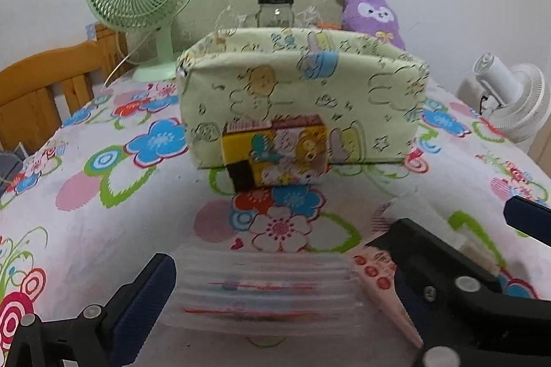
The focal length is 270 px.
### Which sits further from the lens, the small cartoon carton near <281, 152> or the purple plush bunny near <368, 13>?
The purple plush bunny is farther.

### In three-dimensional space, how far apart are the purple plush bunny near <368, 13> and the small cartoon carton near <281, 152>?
~50.3 cm

